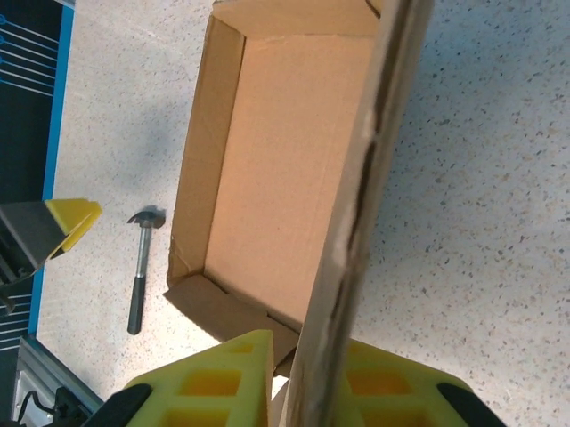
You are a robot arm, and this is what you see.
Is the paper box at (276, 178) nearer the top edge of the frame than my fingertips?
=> Yes
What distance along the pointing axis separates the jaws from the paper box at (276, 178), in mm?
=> 244mm
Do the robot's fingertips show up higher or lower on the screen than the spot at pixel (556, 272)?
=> Lower
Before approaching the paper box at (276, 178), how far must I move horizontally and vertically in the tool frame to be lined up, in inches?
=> Left by 0.5in, down by 1.6in
